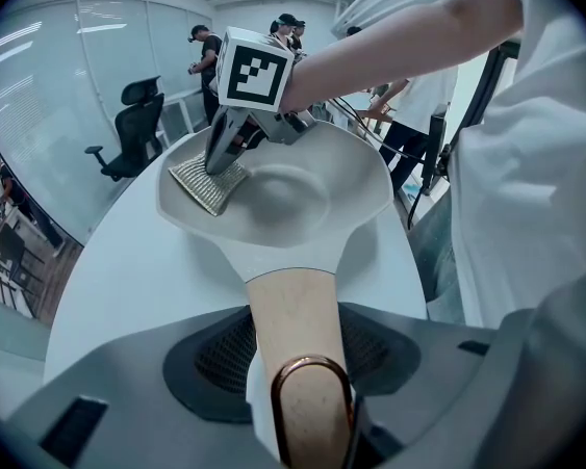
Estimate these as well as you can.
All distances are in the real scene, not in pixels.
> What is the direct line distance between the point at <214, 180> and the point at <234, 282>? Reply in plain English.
In the real scene, the point at <214, 180> and the point at <234, 282> are separated by 155 mm, point to point.
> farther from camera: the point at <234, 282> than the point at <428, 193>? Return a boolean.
False
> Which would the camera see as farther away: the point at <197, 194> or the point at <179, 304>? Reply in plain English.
Measured from the camera, the farther of the point at <197, 194> and the point at <179, 304> is the point at <197, 194>.
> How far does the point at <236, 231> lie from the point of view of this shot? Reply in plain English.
The distance between the camera and the point at <236, 231> comes out to 209 mm.
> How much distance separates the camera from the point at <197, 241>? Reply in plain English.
The point at <197, 241> appears at a camera distance of 205 mm.
